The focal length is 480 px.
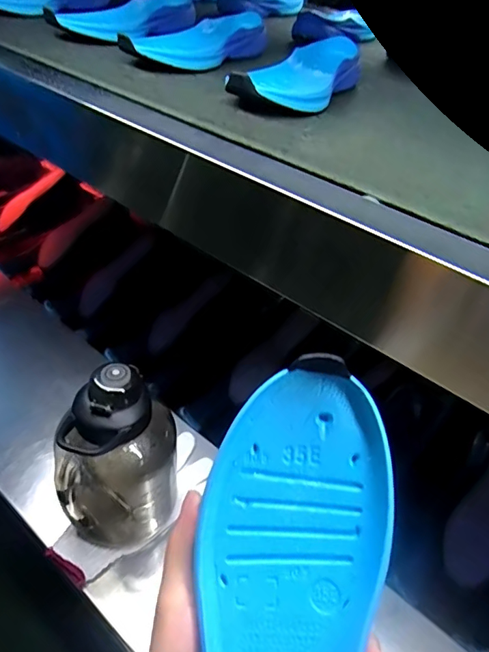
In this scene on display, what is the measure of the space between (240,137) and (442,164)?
7.59 inches

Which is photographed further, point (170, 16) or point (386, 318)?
point (386, 318)

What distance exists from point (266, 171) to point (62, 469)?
349 millimetres

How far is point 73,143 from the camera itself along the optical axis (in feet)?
2.315

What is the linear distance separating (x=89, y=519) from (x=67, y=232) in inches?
25.89

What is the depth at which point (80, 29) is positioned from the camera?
659mm

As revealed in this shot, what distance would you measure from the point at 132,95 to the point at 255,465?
0.433 metres

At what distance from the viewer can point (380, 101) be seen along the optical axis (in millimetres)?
598

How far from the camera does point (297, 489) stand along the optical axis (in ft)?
0.802

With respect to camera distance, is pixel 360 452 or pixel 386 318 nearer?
pixel 360 452

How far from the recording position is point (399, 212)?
1.224ft

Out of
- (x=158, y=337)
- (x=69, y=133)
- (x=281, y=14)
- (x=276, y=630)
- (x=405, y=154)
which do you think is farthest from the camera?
(x=281, y=14)

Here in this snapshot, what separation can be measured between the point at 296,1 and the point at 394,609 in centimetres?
108.7

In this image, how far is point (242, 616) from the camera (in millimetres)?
230

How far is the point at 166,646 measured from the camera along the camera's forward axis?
22.0cm

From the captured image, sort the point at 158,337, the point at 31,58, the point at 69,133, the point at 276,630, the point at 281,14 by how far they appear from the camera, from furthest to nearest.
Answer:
the point at 281,14 → the point at 158,337 → the point at 69,133 → the point at 31,58 → the point at 276,630

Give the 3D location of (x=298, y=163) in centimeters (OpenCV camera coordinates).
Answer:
(4.7, -14.4, 42.8)

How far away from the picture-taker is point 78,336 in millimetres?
860

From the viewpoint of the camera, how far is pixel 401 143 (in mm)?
489

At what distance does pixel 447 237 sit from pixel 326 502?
0.213 m

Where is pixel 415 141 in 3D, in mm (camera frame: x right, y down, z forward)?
(176, -190, 497)

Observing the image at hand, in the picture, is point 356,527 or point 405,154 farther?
point 405,154

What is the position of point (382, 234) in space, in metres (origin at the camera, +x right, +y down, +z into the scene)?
(0.099, -0.066, 0.345)
